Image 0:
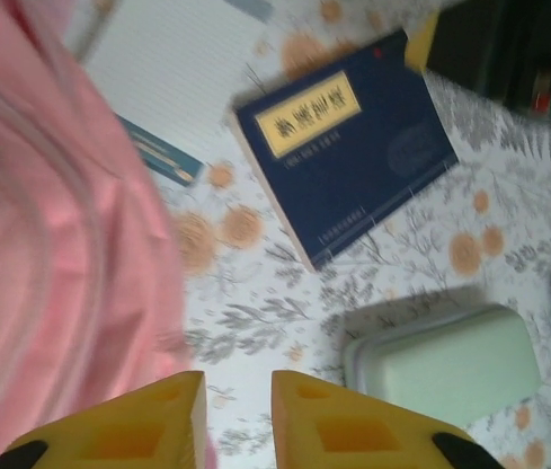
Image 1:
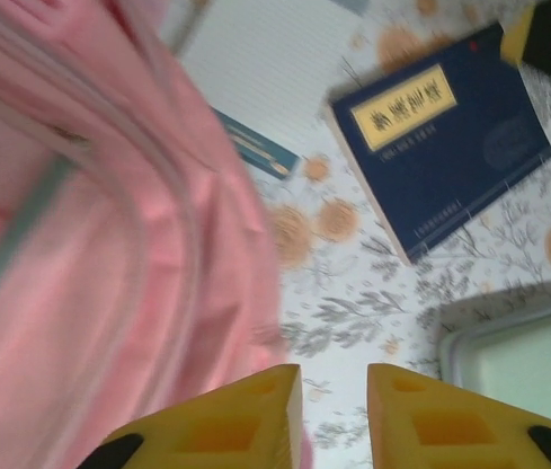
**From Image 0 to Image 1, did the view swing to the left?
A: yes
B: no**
A

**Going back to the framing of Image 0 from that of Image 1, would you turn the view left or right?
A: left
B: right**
B

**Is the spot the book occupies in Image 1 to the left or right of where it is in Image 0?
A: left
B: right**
B

